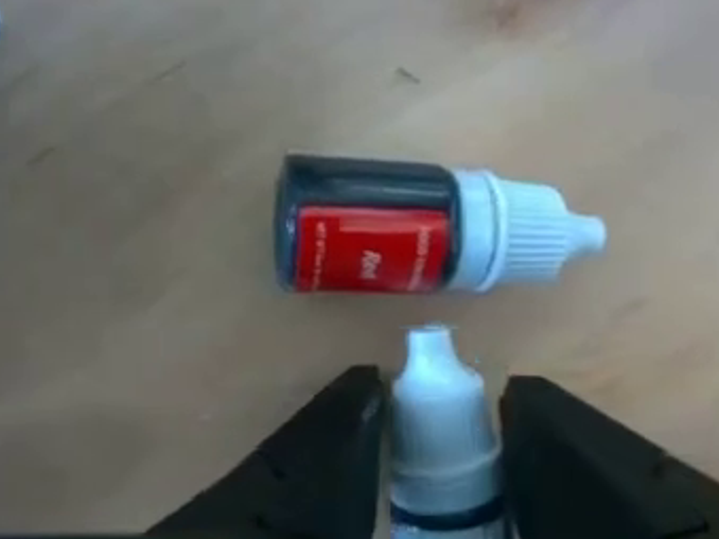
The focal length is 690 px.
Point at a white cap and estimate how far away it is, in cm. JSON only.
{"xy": [522, 236], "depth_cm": 8.6}
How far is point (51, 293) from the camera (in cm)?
8.7
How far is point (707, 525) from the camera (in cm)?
6.1
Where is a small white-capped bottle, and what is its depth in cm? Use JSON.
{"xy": [450, 523], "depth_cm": 9.2}
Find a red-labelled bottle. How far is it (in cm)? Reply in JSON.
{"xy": [389, 225], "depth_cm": 8.1}
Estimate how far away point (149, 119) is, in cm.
8.7
